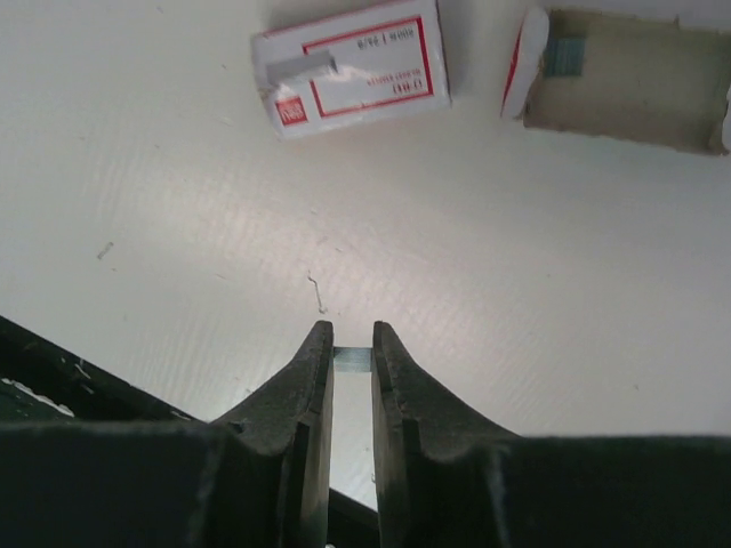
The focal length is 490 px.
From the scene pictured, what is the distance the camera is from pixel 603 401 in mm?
222

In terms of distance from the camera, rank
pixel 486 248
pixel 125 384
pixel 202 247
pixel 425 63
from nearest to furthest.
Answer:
pixel 425 63
pixel 486 248
pixel 202 247
pixel 125 384

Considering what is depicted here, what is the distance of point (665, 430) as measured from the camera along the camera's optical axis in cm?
22.2

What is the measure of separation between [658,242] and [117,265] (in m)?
0.244

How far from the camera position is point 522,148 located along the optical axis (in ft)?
0.616

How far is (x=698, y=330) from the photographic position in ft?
0.662

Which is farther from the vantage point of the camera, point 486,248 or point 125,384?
point 125,384

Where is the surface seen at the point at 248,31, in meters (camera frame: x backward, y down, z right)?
(-0.190, -0.095, -0.046)

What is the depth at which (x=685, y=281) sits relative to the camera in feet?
0.641

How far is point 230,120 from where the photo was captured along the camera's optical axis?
8.05 inches

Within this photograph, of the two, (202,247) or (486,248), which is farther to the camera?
(202,247)

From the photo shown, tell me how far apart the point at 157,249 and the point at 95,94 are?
0.073 m

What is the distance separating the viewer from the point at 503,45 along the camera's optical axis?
176 mm

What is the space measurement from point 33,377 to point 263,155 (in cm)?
21.0

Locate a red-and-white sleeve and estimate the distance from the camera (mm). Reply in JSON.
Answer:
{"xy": [358, 69], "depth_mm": 171}

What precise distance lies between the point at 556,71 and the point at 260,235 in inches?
5.35

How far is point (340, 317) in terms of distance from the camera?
23.0 centimetres

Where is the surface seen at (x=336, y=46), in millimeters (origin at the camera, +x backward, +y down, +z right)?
(-170, -79, -10)
